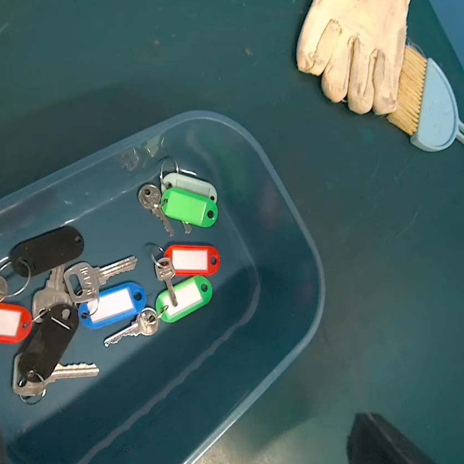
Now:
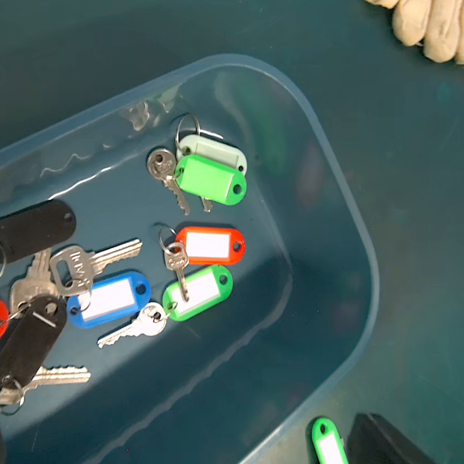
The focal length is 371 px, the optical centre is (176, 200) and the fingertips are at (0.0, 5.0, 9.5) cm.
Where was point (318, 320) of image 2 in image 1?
[280, 317]
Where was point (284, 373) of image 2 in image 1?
[255, 361]
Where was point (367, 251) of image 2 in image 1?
[316, 260]
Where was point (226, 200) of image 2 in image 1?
[202, 223]
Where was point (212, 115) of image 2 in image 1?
[187, 157]
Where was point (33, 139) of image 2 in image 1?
[48, 179]
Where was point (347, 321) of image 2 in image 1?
[301, 316]
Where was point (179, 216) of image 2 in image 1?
[165, 237]
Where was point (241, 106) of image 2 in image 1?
[209, 150]
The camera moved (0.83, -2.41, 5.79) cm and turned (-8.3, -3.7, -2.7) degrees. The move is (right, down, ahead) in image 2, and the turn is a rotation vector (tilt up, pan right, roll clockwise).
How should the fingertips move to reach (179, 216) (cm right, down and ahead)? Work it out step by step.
In image 1: (165, 237)
Lens distortion: small
Corrected for the turn = (165, 237) rotated by (8.3, 3.7, 2.7) degrees = (189, 183)
Parallax in y = 183 - 216 = -33 px
Pixels from centre = 183 - 200 = -17 px
Depth = (focal length · move down - pixels from centre · move ahead) / parallax = (371 · (-2.41) - (-17) · 5.79) / (-33) = (-894.11 - (-98.43)) / (-33) = -795.68 / (-33) = 24.1 cm
Right of the camera = (x - centre x) · depth / focal length = (179 - 176) · 24.1 / 371 = 0.2 cm
Down from the camera = (y - centre y) · depth / focal length = (216 - 200) · 24.1 / 371 = 1.0 cm
From the fingertips = (right, down, depth) - fingertips = (0.2, 1.0, 24.1) - (0.0, 5.0, 9.5) = (0.2, -4.0, 14.6) cm
Between the fingers? no
